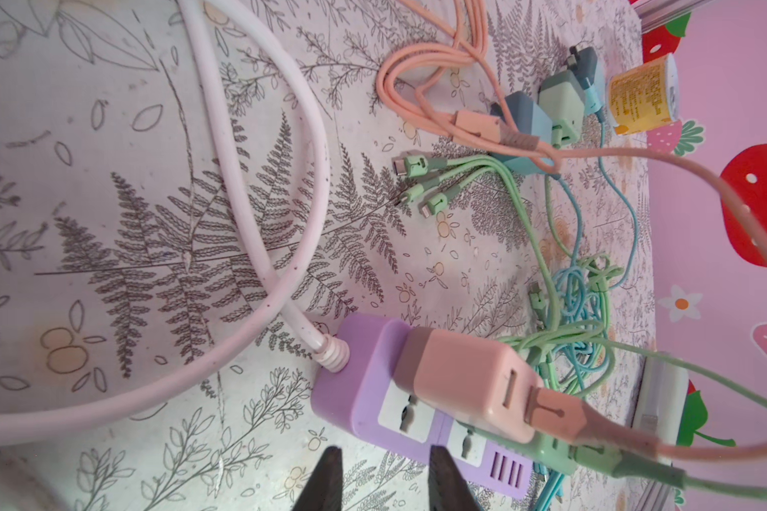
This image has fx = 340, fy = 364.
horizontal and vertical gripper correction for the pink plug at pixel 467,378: 2.9 cm right and 0.4 cm up
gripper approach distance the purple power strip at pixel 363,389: 3.9 cm
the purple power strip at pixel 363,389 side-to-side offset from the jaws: 0.8 cm left
